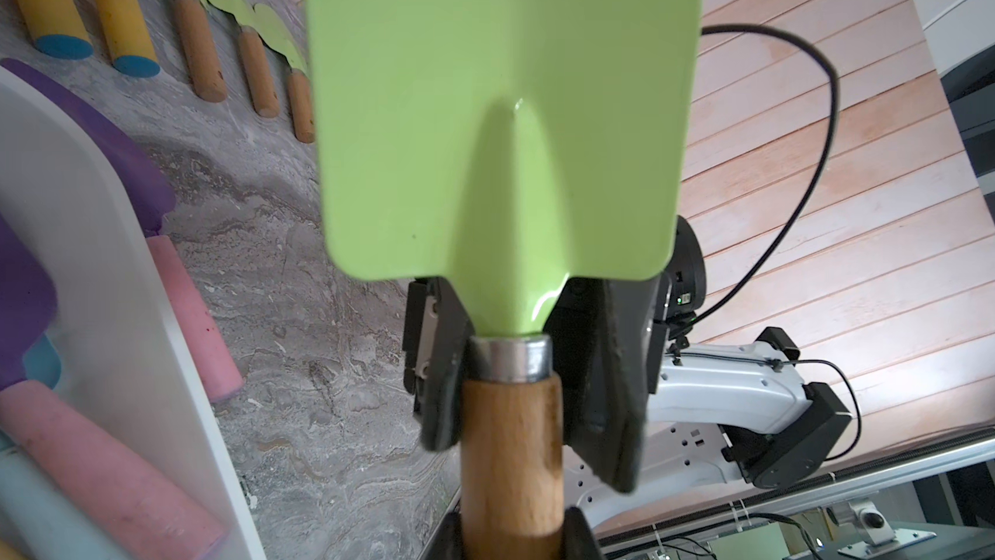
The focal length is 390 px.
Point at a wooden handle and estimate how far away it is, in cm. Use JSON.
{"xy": [510, 414], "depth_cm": 7.4}
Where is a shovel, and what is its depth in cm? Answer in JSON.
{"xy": [502, 63], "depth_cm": 6.3}
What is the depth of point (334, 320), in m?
0.411
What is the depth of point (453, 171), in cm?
6.7
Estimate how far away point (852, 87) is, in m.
0.651
